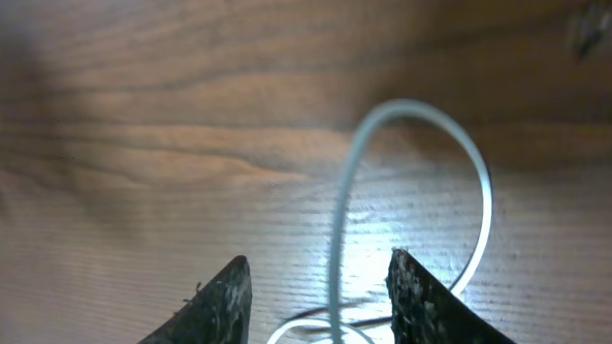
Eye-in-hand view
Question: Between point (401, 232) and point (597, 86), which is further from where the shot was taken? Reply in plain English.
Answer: That's point (401, 232).

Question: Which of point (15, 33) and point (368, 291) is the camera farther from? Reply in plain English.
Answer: Farther: point (15, 33)

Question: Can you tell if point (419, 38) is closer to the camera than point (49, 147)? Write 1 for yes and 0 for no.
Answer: 1

